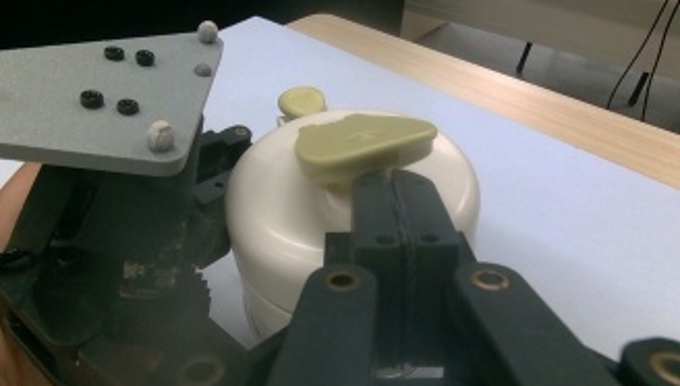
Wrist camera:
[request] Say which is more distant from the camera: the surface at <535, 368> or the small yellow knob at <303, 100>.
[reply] small yellow knob at <303, 100>
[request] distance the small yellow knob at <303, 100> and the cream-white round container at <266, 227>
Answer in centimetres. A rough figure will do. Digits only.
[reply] 8
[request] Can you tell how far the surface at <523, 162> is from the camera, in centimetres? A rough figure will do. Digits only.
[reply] 31
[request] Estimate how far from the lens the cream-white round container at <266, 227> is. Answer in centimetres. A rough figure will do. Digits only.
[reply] 11
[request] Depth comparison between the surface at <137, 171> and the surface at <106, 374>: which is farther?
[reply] surface at <106, 374>
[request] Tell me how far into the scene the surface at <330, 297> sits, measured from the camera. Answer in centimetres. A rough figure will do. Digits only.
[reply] 6
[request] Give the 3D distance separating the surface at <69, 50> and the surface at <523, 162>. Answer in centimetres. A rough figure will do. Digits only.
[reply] 28
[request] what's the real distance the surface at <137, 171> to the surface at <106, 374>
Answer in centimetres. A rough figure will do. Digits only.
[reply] 5
